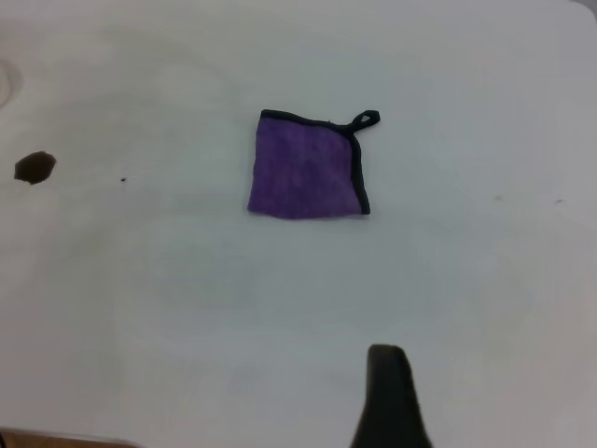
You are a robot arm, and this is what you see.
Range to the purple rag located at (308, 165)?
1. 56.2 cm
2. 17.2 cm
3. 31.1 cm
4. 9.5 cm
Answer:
1
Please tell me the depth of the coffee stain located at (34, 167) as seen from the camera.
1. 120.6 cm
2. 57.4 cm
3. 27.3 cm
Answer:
2
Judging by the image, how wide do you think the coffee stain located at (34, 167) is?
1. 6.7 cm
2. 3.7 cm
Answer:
2
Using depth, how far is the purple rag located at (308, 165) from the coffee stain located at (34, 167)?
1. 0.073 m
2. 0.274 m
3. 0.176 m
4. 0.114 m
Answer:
2
